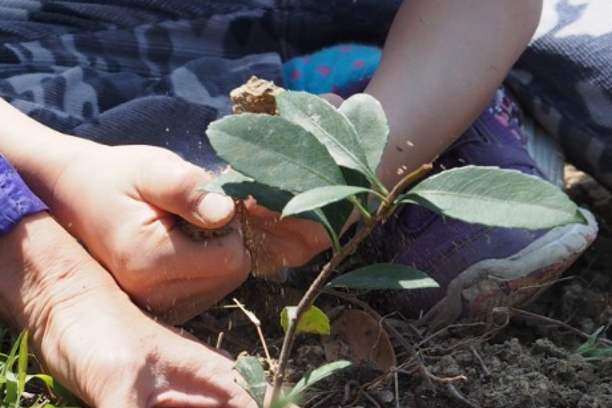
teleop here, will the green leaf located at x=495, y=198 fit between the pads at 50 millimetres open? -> yes
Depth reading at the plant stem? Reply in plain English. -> It's roughly 671 millimetres from the lens.
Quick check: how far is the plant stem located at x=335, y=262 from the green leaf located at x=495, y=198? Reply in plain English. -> It's about 71 millimetres.
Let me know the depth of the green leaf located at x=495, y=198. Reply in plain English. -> Roughly 649 millimetres.
